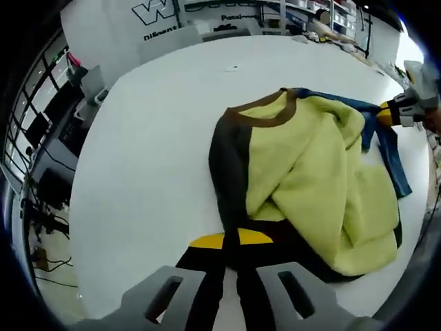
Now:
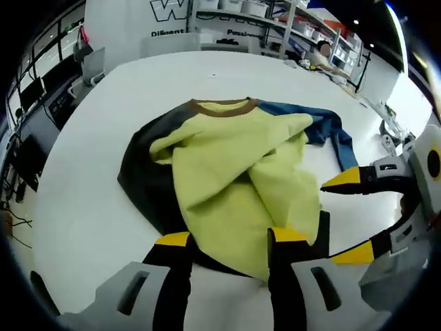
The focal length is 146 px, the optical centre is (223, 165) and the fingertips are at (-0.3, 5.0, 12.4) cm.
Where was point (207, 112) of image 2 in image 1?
[259, 123]
